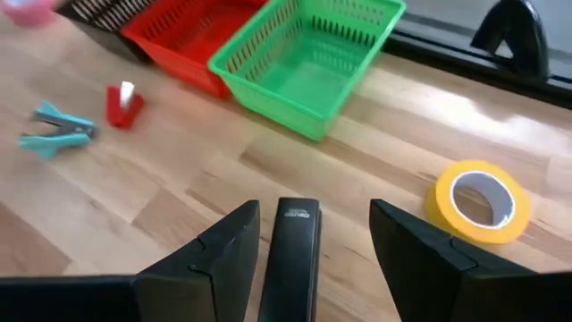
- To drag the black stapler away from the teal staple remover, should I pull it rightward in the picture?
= yes
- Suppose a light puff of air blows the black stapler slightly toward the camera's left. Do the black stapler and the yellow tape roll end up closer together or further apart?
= further apart
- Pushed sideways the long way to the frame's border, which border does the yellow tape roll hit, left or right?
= left
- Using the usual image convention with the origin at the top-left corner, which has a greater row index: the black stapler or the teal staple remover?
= the black stapler
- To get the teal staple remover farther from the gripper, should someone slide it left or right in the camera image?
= left
